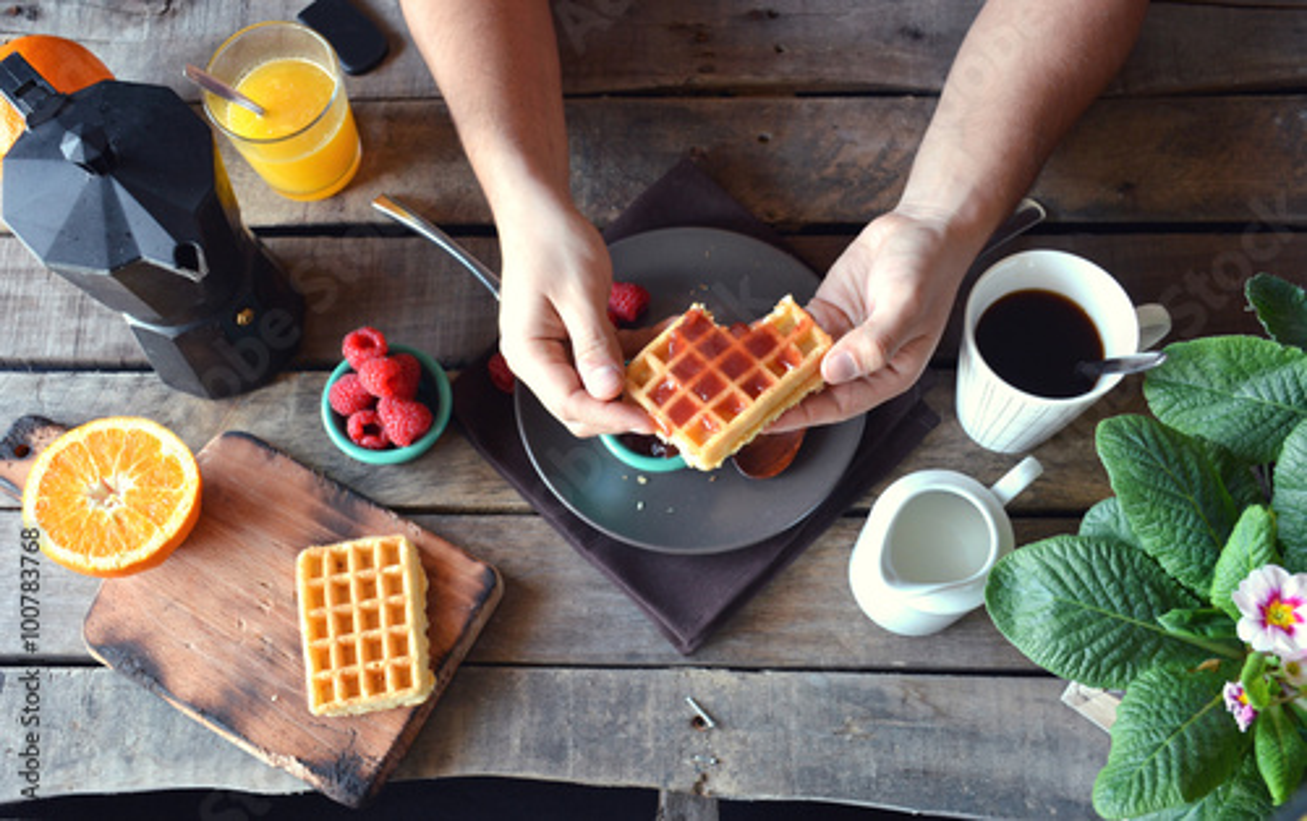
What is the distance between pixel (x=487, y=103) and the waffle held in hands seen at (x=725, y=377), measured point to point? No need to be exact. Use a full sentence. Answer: The estimated distance from the waffle held in hands seen at (x=725, y=377) to pixel (x=487, y=103) is 218 mm.
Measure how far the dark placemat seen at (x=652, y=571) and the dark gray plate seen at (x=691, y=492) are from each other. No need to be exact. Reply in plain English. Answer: Straight-line distance, the dark placemat seen at (x=652, y=571) to the dark gray plate seen at (x=691, y=492): 50 mm.
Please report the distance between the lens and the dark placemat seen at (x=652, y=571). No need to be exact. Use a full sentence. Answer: Seen from the camera, the dark placemat seen at (x=652, y=571) lies at a depth of 748 mm.
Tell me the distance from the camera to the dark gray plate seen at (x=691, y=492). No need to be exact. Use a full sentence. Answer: The depth at the dark gray plate seen at (x=691, y=492) is 748 mm.
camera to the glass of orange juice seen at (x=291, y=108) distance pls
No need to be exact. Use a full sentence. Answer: The depth of the glass of orange juice seen at (x=291, y=108) is 791 mm.
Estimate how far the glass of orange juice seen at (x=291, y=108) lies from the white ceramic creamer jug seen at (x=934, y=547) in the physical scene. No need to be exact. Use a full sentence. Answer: The vector from the white ceramic creamer jug seen at (x=934, y=547) to the glass of orange juice seen at (x=291, y=108) has a length of 462 mm.
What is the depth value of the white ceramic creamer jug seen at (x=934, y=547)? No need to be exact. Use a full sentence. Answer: The white ceramic creamer jug seen at (x=934, y=547) appears at a camera distance of 731 mm.
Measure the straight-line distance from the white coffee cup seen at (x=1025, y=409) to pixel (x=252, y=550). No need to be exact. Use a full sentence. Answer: The straight-line distance between the white coffee cup seen at (x=1025, y=409) and pixel (x=252, y=550) is 442 mm.
